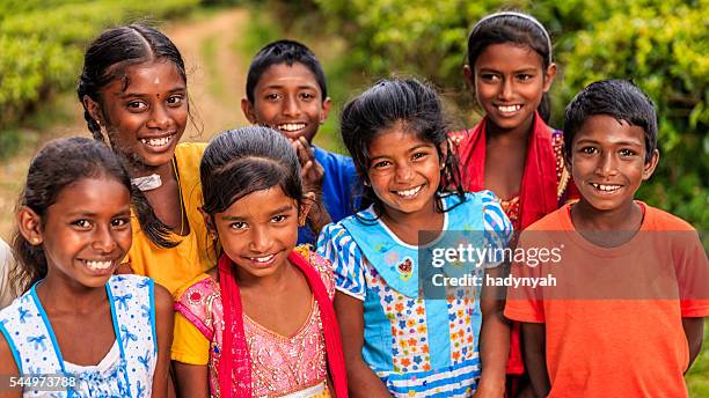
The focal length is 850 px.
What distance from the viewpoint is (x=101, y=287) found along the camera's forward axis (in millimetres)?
2580

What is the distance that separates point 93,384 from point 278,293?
25.4 inches

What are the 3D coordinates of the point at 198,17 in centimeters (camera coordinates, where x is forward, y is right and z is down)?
(1404, -259, -301)

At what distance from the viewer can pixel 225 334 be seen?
2641 mm

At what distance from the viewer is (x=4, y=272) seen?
2902 mm

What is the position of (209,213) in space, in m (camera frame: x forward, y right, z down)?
(2.68, -0.46, 0.05)

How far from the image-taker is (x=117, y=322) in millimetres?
2568

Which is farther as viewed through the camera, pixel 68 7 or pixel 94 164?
pixel 68 7

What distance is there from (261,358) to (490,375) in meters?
0.79

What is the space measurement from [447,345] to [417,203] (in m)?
0.50

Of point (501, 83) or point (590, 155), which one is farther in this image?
point (501, 83)

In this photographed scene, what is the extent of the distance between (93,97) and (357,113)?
90 centimetres

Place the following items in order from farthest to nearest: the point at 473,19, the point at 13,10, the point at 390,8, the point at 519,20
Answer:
the point at 13,10
the point at 390,8
the point at 473,19
the point at 519,20

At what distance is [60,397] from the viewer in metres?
2.42

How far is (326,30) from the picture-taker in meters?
10.4

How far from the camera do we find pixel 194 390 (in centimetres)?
264

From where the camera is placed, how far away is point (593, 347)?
273cm

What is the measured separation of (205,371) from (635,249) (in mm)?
1447

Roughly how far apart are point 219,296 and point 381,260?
1.84 feet

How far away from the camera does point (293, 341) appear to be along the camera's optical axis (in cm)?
273

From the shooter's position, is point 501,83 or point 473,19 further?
point 473,19

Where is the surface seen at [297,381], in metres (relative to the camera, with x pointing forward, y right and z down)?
(2.73, -0.18, 0.59)

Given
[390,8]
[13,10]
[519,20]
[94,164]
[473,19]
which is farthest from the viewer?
[13,10]
